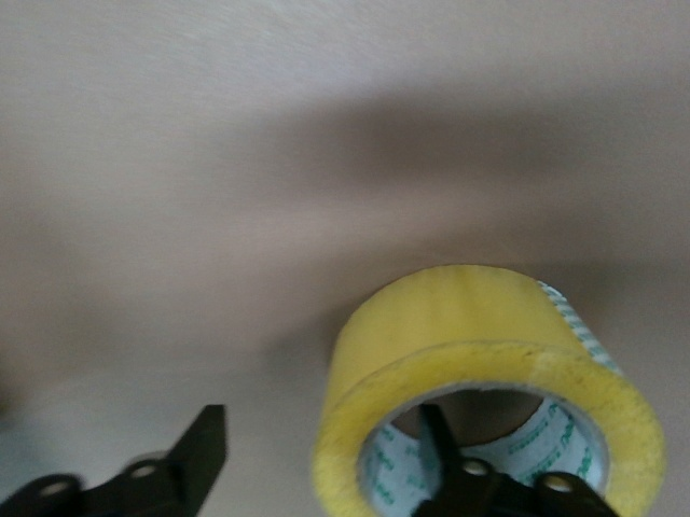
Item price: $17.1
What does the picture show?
A roll of yellow tape on a plain, pale surface, with two black gripper fingers at the bottom, one of them reaching into the roll's hole.
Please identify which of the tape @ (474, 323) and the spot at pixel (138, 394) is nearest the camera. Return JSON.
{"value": "tape @ (474, 323)"}
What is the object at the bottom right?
A roll of yellow tape
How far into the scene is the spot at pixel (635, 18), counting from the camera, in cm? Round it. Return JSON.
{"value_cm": 11}
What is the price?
$17.1
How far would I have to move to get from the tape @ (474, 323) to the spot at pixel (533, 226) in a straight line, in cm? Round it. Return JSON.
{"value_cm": 4}
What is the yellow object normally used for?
It is normally used for sealing boxes and packages.
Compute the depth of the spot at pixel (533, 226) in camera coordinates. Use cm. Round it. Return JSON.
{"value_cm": 14}
